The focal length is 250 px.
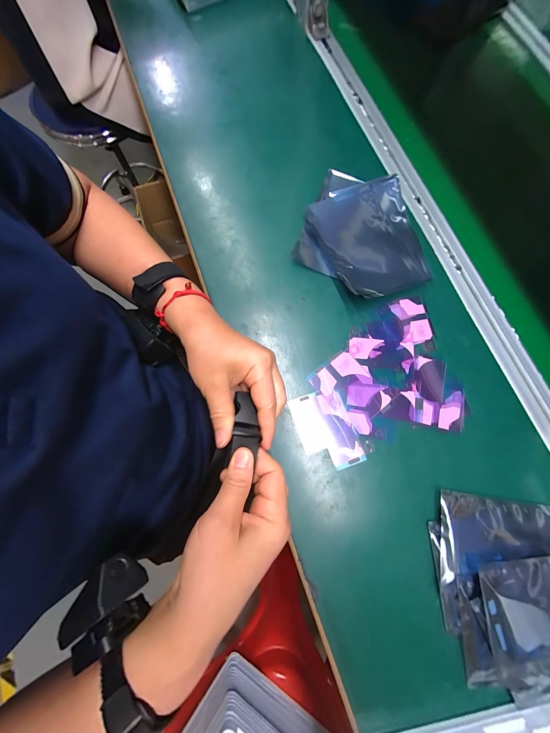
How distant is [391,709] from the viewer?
224 millimetres

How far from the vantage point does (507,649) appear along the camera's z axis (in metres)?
0.216

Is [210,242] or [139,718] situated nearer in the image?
[139,718]

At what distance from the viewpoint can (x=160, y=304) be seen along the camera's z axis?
0.760ft

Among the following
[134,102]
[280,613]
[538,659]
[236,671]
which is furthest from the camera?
[134,102]

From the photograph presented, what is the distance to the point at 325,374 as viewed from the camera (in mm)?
284

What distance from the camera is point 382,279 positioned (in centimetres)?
29.6

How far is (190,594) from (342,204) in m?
0.411

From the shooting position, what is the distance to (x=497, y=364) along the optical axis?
29.2 centimetres

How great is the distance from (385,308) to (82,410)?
0.312 m

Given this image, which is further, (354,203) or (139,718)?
(354,203)

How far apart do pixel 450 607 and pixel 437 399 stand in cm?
19.6

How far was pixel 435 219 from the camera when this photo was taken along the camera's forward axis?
34.2 cm

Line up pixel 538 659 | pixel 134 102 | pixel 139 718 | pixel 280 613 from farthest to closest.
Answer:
pixel 134 102 > pixel 280 613 > pixel 538 659 > pixel 139 718

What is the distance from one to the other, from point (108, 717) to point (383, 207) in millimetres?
508

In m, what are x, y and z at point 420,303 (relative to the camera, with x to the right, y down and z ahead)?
(0.177, -0.076, 0.301)

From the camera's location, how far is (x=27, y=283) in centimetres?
13.9

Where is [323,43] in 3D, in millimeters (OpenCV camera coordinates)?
(79, -522, 400)

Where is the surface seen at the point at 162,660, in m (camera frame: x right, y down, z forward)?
(-0.068, 0.177, 0.148)

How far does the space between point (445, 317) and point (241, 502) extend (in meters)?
0.307

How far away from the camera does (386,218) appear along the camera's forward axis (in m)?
0.312

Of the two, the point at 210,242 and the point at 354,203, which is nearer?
the point at 354,203

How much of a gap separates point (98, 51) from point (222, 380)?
884 millimetres
